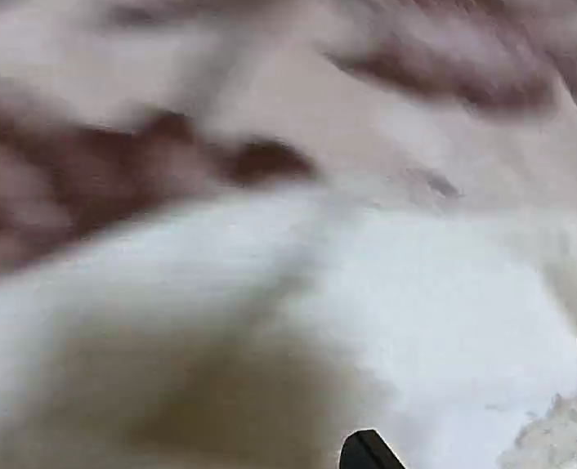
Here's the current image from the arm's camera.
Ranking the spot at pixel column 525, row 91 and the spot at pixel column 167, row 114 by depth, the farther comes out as the spot at pixel column 525, row 91.
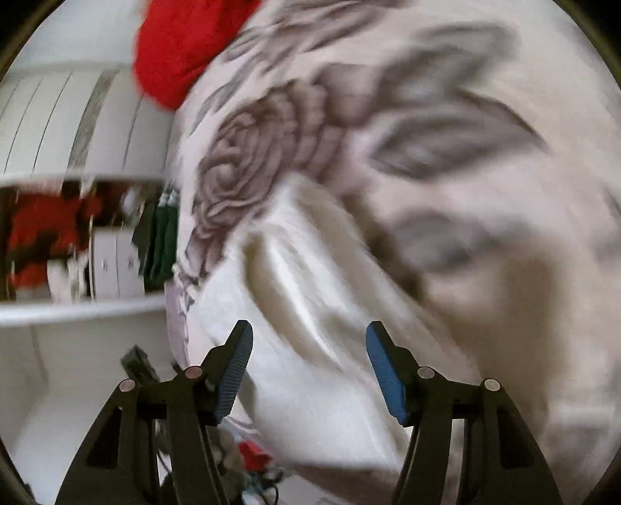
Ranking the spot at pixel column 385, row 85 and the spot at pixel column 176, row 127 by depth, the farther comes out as the spot at pixel column 176, row 127.
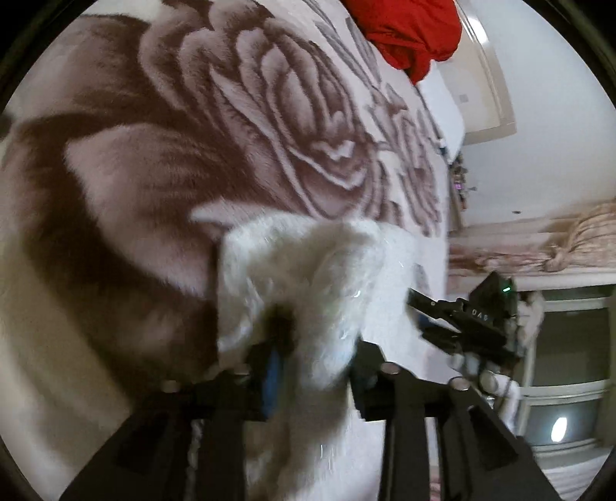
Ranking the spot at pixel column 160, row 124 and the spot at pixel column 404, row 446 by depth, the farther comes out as the spot at pixel column 160, row 124.
